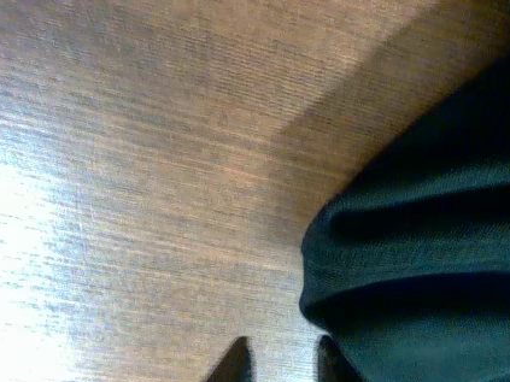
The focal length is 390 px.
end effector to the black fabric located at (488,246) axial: 0.034 m
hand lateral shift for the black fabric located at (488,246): Right 0.063 m
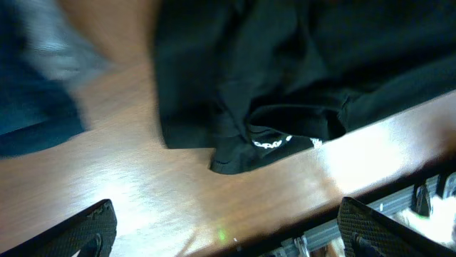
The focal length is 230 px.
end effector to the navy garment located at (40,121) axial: 0.081 m
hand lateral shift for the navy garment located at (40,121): Left 0.137 m
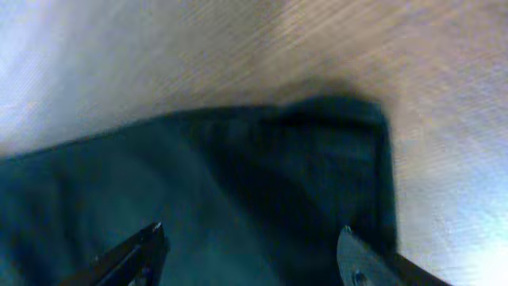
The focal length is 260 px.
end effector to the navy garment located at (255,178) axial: 0.029 m
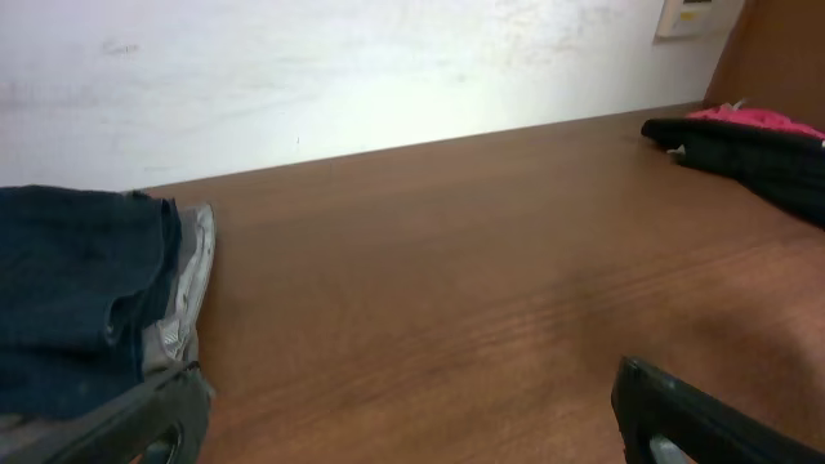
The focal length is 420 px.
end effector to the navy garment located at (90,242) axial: 0.223 m
